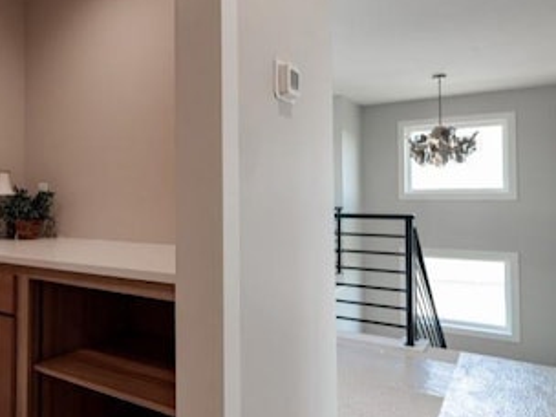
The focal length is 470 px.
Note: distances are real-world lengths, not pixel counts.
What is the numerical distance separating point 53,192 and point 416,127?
18.8ft

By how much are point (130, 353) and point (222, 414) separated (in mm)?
802

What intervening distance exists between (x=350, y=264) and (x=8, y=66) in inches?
227

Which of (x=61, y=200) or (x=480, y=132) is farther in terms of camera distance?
(x=480, y=132)

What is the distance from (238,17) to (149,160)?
1042 millimetres

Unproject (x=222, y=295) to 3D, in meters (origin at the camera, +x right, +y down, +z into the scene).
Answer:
(-0.14, 0.21, 1.15)

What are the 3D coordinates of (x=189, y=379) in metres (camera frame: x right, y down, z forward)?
(-0.23, 0.43, 1.19)

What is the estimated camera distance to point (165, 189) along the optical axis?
6.78ft

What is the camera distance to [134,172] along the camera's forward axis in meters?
2.13

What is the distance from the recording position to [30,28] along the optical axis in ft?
7.91

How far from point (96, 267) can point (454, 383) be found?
2.49 metres

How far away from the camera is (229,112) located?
1.17m

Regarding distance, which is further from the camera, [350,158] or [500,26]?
[350,158]

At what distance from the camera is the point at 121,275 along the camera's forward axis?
136 cm

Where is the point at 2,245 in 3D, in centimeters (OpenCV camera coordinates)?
(-121, 17, 191)

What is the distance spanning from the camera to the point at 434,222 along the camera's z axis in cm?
712

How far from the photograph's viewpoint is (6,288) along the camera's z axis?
62.9 inches

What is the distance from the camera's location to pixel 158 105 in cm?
205

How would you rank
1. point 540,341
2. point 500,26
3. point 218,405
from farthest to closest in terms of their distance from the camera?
point 540,341, point 500,26, point 218,405

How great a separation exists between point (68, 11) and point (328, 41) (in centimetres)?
140

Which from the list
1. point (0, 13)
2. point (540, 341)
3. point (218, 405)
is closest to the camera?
point (218, 405)

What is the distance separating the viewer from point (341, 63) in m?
4.97

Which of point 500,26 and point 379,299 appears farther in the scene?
point 379,299
